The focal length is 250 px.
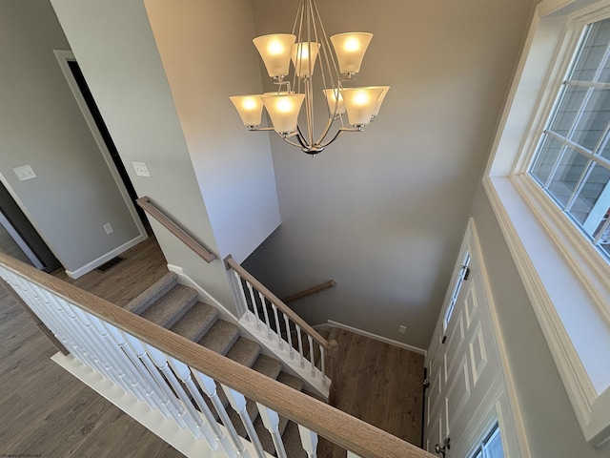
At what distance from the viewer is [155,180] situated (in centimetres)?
205

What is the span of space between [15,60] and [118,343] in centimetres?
278

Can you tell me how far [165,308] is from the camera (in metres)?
2.40

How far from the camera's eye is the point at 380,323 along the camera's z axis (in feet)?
10.8

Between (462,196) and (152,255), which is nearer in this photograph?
(462,196)

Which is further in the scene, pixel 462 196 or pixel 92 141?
pixel 92 141

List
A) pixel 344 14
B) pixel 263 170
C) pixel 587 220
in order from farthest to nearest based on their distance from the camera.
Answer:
1. pixel 263 170
2. pixel 344 14
3. pixel 587 220

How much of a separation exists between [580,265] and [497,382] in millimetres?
561

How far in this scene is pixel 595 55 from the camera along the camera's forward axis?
1.15 m

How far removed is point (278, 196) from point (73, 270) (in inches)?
96.0

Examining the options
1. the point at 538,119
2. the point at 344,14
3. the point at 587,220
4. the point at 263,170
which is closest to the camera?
the point at 587,220

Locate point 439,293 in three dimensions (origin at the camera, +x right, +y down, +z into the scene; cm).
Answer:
(147, 70, 273)

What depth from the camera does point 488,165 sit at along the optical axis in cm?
179

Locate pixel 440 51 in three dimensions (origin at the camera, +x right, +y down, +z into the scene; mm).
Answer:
(957, -1252, 1770)

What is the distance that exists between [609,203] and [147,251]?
12.6ft

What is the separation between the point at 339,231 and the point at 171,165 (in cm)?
177

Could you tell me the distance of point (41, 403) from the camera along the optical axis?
1.58 meters

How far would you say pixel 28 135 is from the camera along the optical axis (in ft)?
7.59

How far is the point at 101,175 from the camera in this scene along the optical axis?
2902 mm

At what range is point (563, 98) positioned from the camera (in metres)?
1.39

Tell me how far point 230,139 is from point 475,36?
189 centimetres

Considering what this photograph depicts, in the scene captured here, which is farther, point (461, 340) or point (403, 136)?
point (403, 136)

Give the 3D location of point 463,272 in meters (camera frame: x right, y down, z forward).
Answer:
(1.23, 0.33, 1.94)
